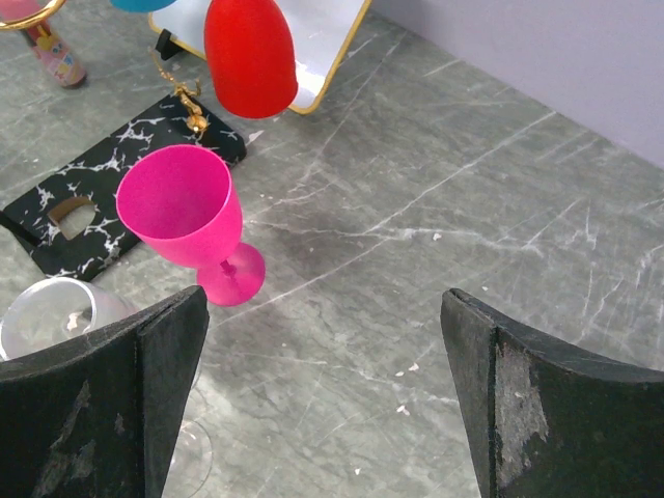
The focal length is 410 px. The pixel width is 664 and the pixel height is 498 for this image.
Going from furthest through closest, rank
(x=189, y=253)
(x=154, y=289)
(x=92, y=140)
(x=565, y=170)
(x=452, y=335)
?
1. (x=92, y=140)
2. (x=565, y=170)
3. (x=154, y=289)
4. (x=189, y=253)
5. (x=452, y=335)

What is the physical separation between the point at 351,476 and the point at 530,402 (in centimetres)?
32.8

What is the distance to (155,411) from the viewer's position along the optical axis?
104mm

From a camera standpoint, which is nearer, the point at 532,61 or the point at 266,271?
the point at 266,271

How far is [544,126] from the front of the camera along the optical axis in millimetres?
522

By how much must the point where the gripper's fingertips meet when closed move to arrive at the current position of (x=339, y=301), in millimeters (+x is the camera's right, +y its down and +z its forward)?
(3, 41, 280)

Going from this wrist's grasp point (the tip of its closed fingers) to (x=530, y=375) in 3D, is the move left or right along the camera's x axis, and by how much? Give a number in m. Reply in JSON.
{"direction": "right", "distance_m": 0.042}

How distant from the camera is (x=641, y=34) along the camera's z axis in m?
0.410

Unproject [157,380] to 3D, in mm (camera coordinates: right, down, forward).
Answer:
(-47, 35, 105)

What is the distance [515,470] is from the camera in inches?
3.54

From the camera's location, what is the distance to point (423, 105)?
1.772ft

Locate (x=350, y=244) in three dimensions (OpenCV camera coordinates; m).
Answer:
(0.012, -0.002, 0.456)

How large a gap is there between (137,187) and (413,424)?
1.033ft

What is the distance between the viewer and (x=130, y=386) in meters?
0.091

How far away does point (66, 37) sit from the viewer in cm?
60.7

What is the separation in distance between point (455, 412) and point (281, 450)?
0.166 meters

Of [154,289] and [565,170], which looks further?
[565,170]

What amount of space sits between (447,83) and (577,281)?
0.307 meters

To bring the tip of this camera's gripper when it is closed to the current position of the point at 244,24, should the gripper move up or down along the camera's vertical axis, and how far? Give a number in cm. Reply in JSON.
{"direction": "up", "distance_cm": 18.9}

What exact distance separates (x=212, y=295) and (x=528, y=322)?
0.330 metres

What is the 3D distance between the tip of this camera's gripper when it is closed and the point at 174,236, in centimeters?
25.6

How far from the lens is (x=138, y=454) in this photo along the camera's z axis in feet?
0.314

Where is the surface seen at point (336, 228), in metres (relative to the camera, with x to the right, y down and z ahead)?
(-0.004, -0.020, 0.465)

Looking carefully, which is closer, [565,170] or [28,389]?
[28,389]

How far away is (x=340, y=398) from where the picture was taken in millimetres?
389

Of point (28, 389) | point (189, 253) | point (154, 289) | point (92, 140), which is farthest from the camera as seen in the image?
point (92, 140)
